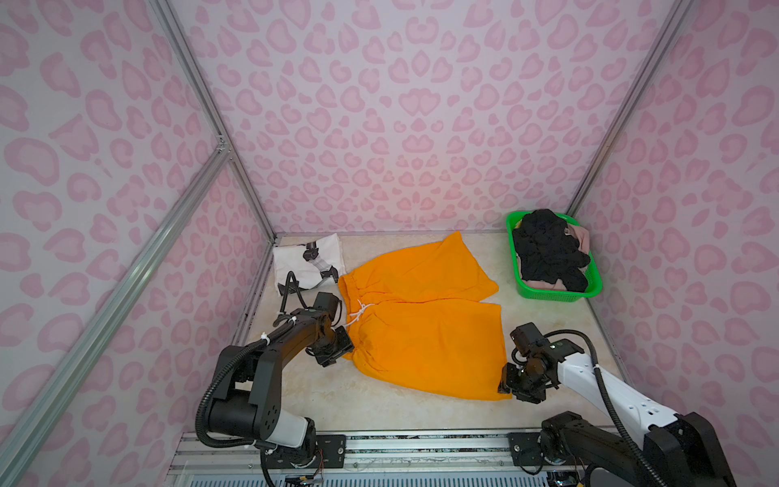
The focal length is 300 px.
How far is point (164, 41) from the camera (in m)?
0.727
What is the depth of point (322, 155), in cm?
100.7
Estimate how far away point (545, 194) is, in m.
1.135
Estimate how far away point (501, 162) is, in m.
1.031
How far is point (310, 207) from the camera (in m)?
1.172
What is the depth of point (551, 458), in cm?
68.0
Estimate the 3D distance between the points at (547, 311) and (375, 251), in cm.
64.3
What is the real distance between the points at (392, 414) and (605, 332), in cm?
74.8
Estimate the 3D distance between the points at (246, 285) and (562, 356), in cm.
101.8
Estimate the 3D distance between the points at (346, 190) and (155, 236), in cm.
59.4
